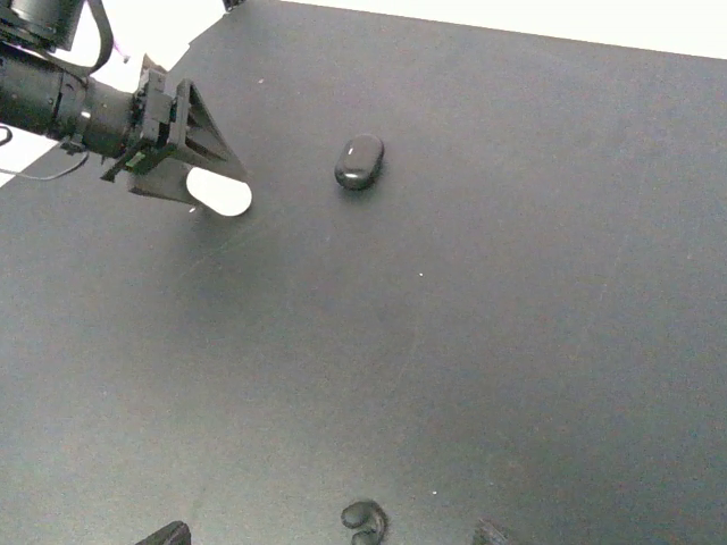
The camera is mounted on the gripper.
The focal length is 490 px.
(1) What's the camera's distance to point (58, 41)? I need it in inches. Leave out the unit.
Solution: 12.9
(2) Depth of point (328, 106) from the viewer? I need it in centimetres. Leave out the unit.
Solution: 55.9
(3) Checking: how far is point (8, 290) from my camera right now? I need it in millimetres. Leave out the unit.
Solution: 453
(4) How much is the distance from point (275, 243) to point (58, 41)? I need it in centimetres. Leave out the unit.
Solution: 22.4
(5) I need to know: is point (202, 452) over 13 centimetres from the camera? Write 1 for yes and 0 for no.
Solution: 1
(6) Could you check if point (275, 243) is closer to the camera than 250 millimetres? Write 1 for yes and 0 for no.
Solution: 0
